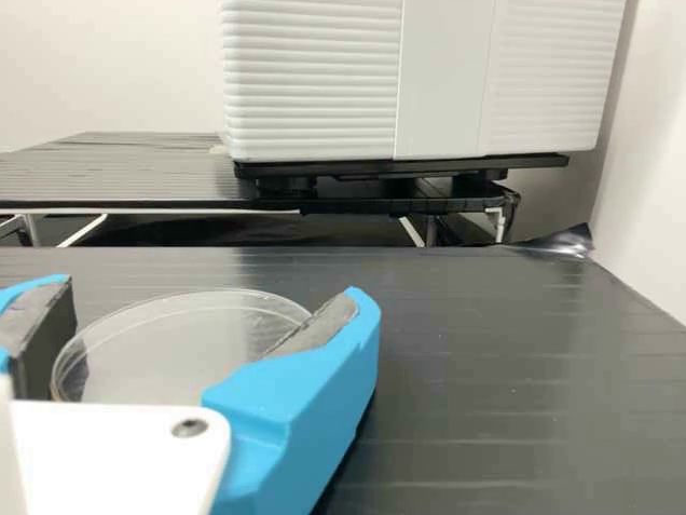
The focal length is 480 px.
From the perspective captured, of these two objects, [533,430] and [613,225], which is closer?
[533,430]

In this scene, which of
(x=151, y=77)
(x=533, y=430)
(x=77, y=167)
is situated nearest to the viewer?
(x=533, y=430)

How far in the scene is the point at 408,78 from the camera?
34.8cm

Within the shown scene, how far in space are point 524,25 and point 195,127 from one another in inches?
32.53

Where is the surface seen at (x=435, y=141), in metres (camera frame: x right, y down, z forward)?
(0.070, -0.088, 0.370)

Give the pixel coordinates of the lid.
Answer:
(176,348)

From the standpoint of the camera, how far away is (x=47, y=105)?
1005 millimetres

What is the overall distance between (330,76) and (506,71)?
12.6 cm

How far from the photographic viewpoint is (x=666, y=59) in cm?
32.8

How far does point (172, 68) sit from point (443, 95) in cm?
80.1

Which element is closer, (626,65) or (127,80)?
(626,65)

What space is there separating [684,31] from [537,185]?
7.51 inches

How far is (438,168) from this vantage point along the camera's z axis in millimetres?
391

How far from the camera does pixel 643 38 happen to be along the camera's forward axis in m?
0.341

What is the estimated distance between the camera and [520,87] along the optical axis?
356 mm

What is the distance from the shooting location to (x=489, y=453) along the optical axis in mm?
148

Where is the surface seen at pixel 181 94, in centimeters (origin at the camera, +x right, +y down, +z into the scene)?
(-33.2, -33.6, 100.7)

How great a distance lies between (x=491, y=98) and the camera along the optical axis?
0.358 metres
